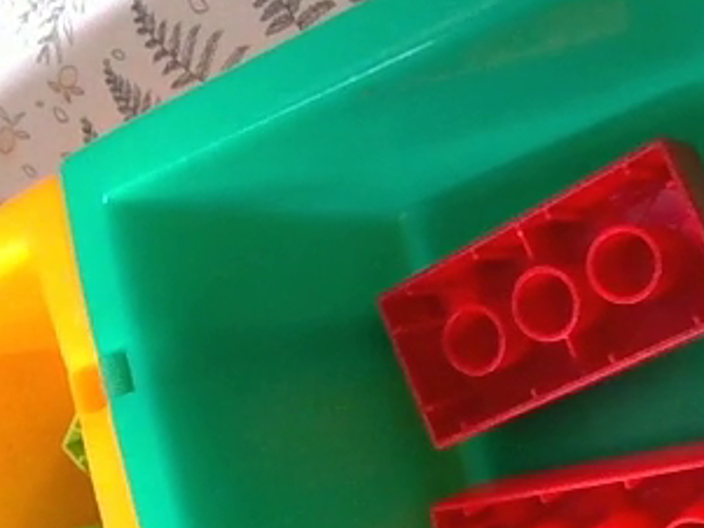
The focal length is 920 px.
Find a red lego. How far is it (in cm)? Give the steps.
Pixel: (625, 269)
Edge pixels: (527, 213), (602, 377)
Size in the image = sqrt((602 - 527)^2 + (377 - 213)^2) = 180 px
Real size ≈ 3.1 cm
Distance from the camera = focal length * real size / size in the image = 920 * 3.1 / 180 = 15.8 cm
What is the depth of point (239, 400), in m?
0.142
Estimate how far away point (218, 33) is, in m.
0.229
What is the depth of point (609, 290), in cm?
15.3
